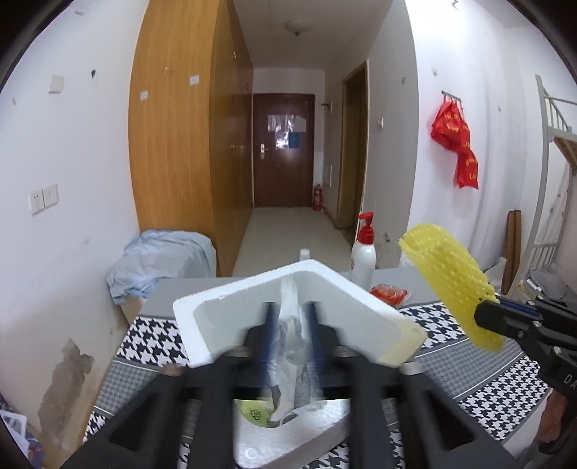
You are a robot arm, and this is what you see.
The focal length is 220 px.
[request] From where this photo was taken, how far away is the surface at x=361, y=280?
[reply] approximately 37.0 cm
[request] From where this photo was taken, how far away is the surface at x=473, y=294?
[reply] approximately 10.4 cm
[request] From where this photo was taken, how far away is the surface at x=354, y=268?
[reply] approximately 37.6 cm
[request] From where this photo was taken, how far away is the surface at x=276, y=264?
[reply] approximately 210.9 cm
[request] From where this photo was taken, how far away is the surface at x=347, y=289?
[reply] approximately 22.6 cm
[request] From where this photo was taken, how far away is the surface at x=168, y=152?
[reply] approximately 112.8 cm
